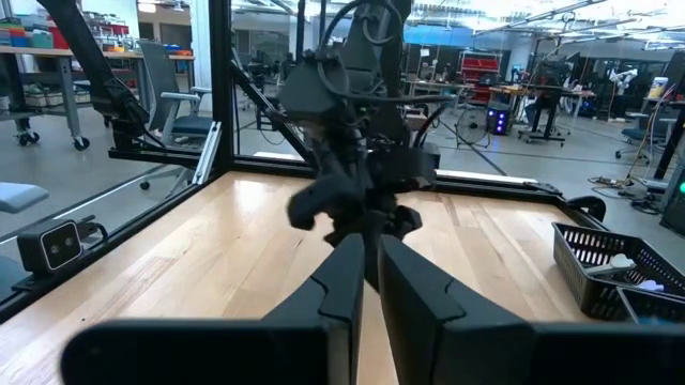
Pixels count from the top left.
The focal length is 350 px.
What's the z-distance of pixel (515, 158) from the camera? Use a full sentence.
In this image, the depth of pixel (515, 158) is roughly 418 cm.
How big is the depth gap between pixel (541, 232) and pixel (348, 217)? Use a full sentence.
The depth of pixel (541, 232) minus the depth of pixel (348, 217) comes out to 27 cm.
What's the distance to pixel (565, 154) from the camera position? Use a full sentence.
Pixel (565, 154) appears at a camera distance of 457 cm.
